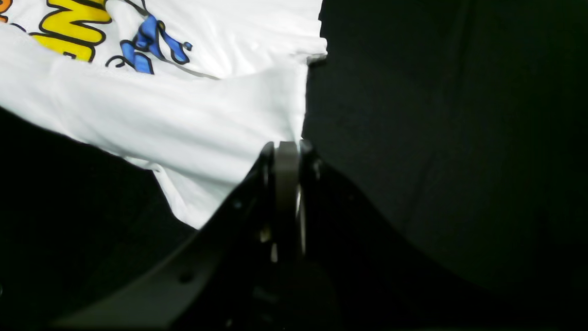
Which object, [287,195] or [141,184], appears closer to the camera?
[287,195]

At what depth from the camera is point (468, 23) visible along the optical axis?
1.325 feet

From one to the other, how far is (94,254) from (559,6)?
0.727 meters

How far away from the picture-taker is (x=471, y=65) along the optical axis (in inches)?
14.97

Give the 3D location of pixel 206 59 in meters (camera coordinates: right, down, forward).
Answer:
(-0.086, -0.104, 0.276)

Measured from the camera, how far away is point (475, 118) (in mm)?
353

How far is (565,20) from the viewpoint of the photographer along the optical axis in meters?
0.450

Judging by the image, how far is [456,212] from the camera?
1.012 feet

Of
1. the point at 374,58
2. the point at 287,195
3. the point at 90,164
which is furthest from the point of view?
the point at 374,58

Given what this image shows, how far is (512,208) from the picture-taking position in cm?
32.4

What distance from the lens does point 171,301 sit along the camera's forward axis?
47 millimetres

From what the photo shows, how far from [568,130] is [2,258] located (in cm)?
63.6

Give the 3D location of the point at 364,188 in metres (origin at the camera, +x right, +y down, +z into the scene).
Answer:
(0.073, 0.024, 0.295)

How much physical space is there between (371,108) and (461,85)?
13.9 centimetres

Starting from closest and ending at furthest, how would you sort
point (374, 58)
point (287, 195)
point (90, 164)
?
point (287, 195) → point (90, 164) → point (374, 58)

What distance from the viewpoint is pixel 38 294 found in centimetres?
21.6

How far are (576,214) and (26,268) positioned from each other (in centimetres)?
57.0

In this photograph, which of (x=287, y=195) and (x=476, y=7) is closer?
(x=287, y=195)

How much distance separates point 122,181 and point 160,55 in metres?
0.122

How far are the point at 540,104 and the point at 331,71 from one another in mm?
299

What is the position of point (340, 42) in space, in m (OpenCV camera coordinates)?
(0.057, -0.151, 0.348)

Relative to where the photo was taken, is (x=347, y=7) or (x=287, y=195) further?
(x=347, y=7)

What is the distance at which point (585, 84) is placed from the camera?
1.359ft
